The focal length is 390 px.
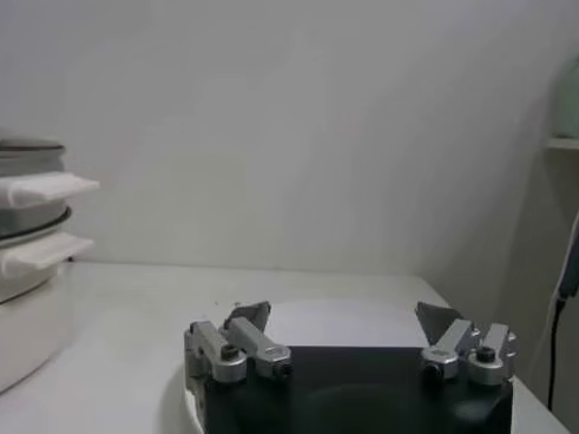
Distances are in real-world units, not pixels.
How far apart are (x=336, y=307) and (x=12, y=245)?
397 mm

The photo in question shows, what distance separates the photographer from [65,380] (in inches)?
15.90

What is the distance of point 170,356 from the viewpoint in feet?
1.473

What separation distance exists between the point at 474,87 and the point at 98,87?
2.136 ft

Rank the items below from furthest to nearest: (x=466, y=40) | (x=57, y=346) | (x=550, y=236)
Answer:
(x=550, y=236), (x=466, y=40), (x=57, y=346)

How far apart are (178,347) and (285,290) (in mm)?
214

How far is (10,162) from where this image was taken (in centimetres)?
34.4

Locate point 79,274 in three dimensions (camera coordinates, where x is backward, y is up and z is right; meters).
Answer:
(-0.670, -0.095, -0.345)

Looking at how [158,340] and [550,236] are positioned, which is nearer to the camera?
[158,340]

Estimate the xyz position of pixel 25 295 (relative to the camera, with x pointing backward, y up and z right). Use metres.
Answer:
(-0.381, -0.073, -0.244)

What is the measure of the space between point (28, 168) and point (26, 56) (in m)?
0.415

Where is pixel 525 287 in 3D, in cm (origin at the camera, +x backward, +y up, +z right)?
(-75.4, -14.6, 49.0)

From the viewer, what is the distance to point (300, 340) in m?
0.481

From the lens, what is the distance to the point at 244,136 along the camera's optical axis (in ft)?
2.243

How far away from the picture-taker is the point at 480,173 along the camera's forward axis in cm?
70.3

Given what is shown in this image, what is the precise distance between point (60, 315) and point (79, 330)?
70mm

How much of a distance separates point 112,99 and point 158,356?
44.3 cm

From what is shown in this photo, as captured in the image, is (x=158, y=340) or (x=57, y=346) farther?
(x=158, y=340)

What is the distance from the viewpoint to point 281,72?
0.663m

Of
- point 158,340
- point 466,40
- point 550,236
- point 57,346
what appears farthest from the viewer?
point 550,236

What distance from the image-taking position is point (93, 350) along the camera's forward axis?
1.493 ft

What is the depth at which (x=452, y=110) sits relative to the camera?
0.679m

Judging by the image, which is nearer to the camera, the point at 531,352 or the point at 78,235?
the point at 78,235
